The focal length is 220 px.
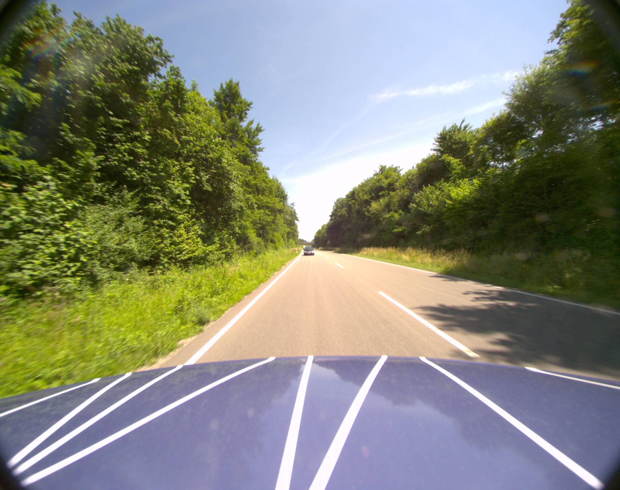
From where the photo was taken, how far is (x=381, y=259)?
2179 centimetres

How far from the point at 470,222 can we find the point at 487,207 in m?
3.39

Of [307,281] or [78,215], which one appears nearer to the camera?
[78,215]

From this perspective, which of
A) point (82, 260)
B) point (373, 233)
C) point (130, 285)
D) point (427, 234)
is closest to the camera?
point (82, 260)

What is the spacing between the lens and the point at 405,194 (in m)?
28.8

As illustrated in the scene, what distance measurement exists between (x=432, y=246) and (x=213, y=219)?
19.1m

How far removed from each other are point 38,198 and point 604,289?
47.5 feet

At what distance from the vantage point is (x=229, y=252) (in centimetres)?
1546

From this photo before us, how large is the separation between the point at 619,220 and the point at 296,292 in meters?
12.7

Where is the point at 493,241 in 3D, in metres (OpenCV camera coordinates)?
(11.17, -0.37, 13.33)

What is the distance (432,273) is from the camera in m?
11.6

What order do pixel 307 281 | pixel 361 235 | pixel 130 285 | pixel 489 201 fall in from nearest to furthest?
pixel 130 285 → pixel 307 281 → pixel 489 201 → pixel 361 235

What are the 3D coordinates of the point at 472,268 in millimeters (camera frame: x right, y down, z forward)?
(7704, 1012, 10392)

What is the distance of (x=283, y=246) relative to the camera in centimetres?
4938

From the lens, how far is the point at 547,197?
1233 centimetres

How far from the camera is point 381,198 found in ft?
128

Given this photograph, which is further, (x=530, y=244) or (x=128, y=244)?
(x=530, y=244)

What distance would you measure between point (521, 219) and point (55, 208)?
2046 cm

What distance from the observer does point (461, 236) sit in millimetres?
16067

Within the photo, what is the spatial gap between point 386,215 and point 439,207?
1252cm

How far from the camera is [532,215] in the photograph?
13091 millimetres

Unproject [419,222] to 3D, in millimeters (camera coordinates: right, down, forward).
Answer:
(11580, -2693, 23266)

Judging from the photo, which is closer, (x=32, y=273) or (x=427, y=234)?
(x=32, y=273)
